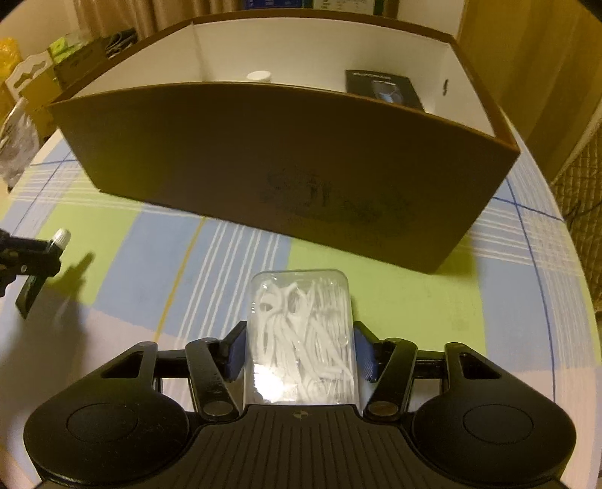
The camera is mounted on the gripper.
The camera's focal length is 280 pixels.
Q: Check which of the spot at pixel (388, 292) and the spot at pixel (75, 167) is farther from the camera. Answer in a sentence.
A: For the spot at pixel (388, 292) versus the spot at pixel (75, 167), the deeper object is the spot at pixel (75, 167).
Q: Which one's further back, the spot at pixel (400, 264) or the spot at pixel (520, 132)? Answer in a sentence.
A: Between the spot at pixel (400, 264) and the spot at pixel (520, 132), the greater distance from the camera belongs to the spot at pixel (520, 132).
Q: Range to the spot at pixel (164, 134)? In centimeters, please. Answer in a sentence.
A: The spot at pixel (164, 134) appears at a camera distance of 14.8 centimetres.
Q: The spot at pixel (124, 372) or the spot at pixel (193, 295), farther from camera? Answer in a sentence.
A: As for the spot at pixel (124, 372) and the spot at pixel (193, 295), the farther away is the spot at pixel (193, 295).
